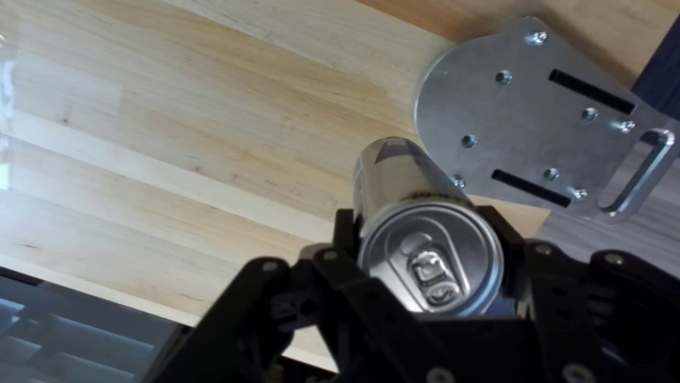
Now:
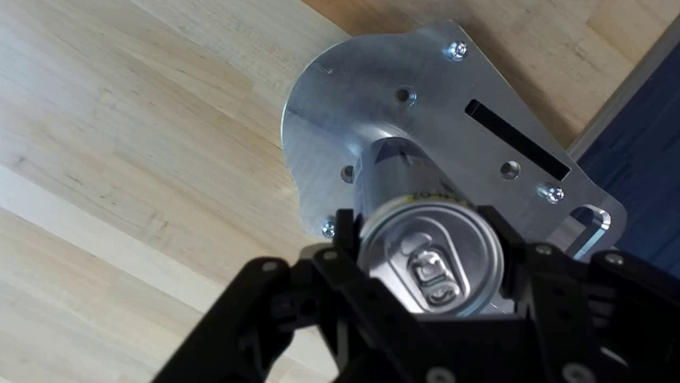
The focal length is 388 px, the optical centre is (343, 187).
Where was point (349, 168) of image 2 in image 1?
[466, 137]
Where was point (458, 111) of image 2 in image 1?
[544, 80]
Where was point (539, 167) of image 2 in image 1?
[611, 108]
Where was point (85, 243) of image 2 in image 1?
[282, 226]
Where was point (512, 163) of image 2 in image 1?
[589, 109]
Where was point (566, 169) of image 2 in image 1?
[633, 105]
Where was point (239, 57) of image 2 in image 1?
[375, 75]
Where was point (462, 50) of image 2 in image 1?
[543, 37]
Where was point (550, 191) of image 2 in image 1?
[623, 124]
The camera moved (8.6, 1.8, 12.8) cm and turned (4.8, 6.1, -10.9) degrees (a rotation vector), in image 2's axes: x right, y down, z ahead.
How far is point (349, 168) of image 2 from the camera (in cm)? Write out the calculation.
In image 1: (466, 137)
Lens distortion: small
With the camera's turn undone = (466, 137) rotated by (-4.8, -6.1, 10.9) degrees = (425, 190)
Parallax in x = 425 − 349 = 76 px
Pixels from centre = 425 − 343 = 82 px
Depth = (focal length × move right − pixels from centre × move ahead) / parallax = (388 × 8.6 − 82 × 12.8) / 76 = (3336.8 − 1049.6) / 76 = 2287.2 / 76 = 30.1 cm
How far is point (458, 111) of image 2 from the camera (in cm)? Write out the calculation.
In image 1: (544, 80)
Lens distortion: small
With the camera's turn undone = (544, 80) rotated by (-4.8, -6.1, 10.9) degrees = (504, 152)
Parallax in x = 504 − 458 = 46 px
Pixels from centre = 504 − 343 = 161 px
Depth = (focal length × move right − pixels from centre × move ahead) / parallax = (388 × 8.6 − 161 × 12.8) / 46 = (3336.8 − 2060.8) / 46 = 1276 / 46 = 27.7 cm
